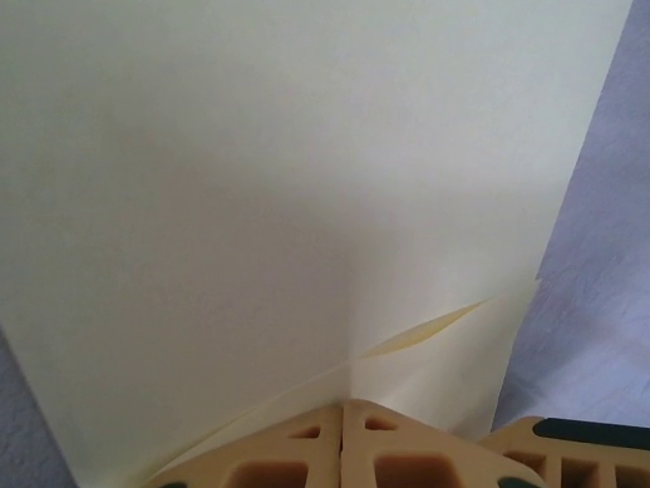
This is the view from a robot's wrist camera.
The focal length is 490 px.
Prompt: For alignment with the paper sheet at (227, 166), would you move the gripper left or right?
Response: left

